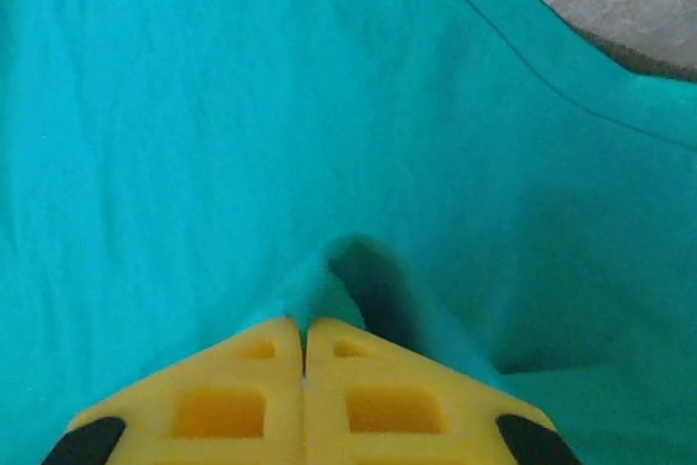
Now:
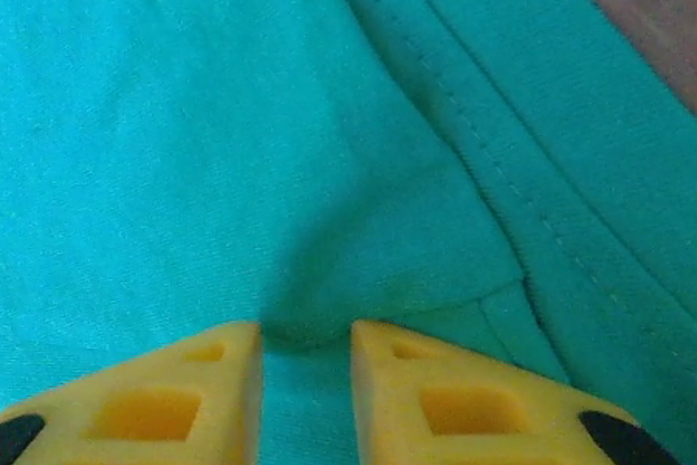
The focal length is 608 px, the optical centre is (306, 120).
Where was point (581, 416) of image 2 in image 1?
on the gripper
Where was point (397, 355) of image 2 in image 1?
on the gripper
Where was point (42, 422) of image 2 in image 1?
on the gripper
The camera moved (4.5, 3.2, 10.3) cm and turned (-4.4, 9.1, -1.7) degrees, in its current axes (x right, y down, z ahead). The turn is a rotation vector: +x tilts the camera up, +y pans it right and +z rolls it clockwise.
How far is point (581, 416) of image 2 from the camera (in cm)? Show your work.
In image 1: it moves with the camera, so can't triangulate
Estimated depth ≈ 6.3 cm
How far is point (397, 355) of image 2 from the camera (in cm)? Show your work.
In image 1: it moves with the camera, so can't triangulate
Estimated depth ≈ 8.0 cm
